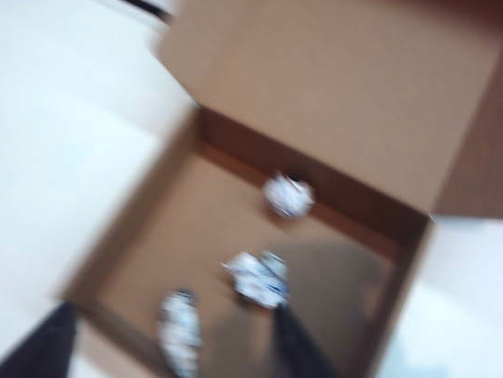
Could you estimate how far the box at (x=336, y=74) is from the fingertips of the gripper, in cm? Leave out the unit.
27.7
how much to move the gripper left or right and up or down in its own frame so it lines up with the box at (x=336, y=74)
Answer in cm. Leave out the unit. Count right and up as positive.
[10.0, -3.6]
